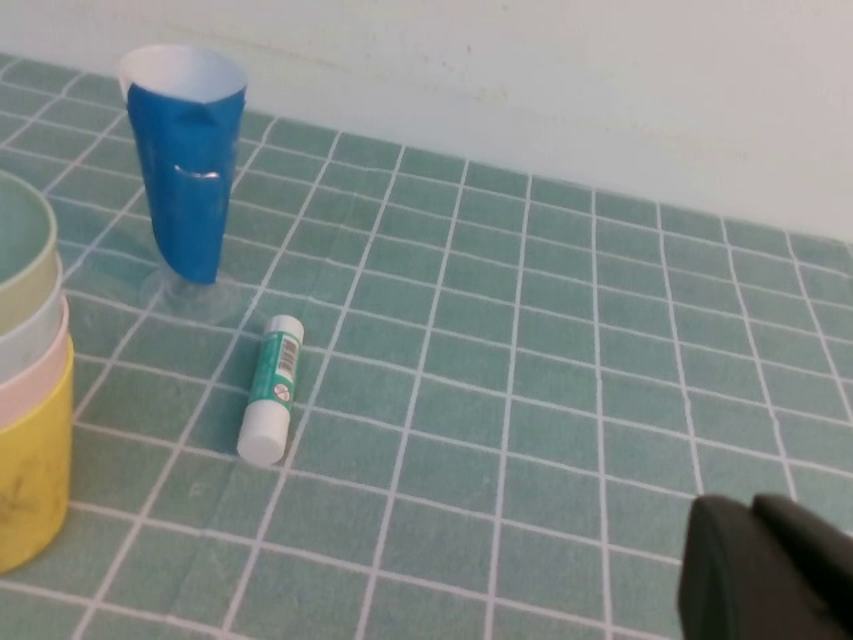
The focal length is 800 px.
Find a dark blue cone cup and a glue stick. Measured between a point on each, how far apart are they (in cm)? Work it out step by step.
Dark blue cone cup: at (205, 92), depth ≈ 37.4 cm
Glue stick: at (261, 443), depth ≈ 35.4 cm
Difference in the image plane ≈ 16.2 cm
Depth difference = 37.4 − 35.4 = 2.0 cm
Distance = √(difference in the image plane² + depth difference²) = √(16.2² + 2.0²) = 16.3 cm
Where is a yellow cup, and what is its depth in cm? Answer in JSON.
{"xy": [36, 440], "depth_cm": 26.3}
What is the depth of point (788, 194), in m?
0.606
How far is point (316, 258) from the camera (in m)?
0.493
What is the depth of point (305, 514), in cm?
34.7
